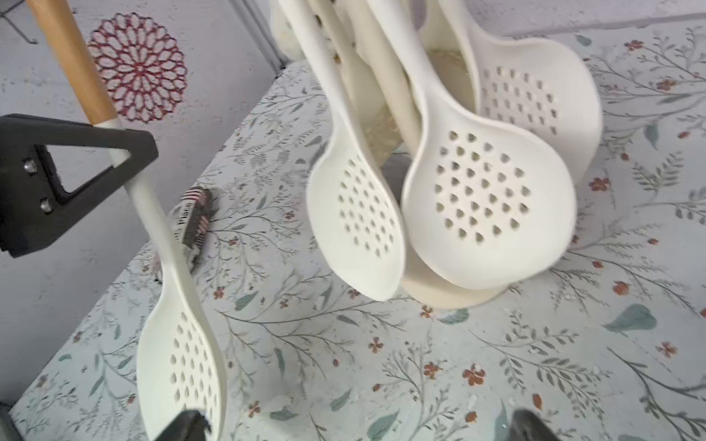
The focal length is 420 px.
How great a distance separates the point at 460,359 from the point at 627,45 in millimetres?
389

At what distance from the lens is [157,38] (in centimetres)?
73.7

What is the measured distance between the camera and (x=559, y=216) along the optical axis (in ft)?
0.89

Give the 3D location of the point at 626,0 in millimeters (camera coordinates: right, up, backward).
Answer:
(342, 257, -512)

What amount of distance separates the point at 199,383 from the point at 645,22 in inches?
23.31

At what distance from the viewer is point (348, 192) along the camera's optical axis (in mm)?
314

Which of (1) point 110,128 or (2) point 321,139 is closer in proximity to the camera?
(1) point 110,128

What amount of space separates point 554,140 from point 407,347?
20.5cm

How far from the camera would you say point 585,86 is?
1.020ft

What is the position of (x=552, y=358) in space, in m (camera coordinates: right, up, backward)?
(0.152, -0.096, -0.327)

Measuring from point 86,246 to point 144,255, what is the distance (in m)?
0.12

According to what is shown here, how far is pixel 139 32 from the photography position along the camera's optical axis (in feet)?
2.33

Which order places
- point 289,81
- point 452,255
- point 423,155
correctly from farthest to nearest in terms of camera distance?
1. point 289,81
2. point 452,255
3. point 423,155

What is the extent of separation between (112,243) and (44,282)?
10.9 cm

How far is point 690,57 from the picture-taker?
42.4 cm

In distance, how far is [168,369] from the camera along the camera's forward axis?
319 millimetres

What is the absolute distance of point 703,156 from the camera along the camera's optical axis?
360mm

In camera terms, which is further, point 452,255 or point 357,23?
point 452,255

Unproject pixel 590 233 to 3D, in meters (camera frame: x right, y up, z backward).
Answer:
(0.207, -0.010, -0.368)

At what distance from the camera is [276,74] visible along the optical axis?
36.93 inches

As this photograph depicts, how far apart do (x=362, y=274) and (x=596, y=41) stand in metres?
0.41

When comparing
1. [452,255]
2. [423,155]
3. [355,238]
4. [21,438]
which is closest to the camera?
[423,155]

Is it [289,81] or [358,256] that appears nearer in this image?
[358,256]
